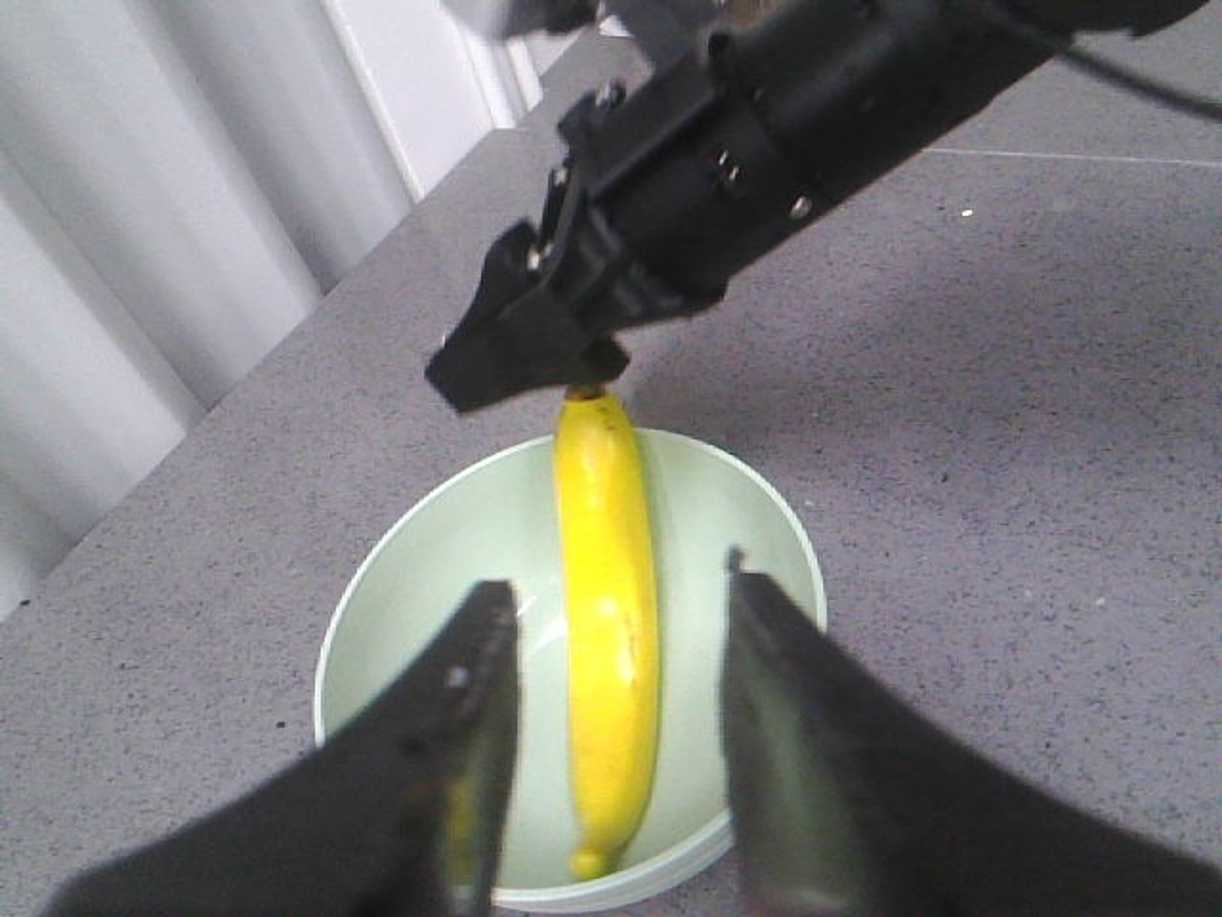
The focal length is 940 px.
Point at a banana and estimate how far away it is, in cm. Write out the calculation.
Pixel: (600, 486)
Edges: (570, 635), (658, 631)
Size in pixels = sqrt((658 - 570)^2 + (635 - 631)^2) = 88 px
Real size ≈ 3.8 cm
Depth = focal length * real size / size in pixels = 940 * 3.8 / 88 = 40.6 cm
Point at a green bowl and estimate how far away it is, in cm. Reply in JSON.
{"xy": [485, 526], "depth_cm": 43.1}
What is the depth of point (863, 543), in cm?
45.6
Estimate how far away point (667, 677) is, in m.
0.402
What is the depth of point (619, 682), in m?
0.372
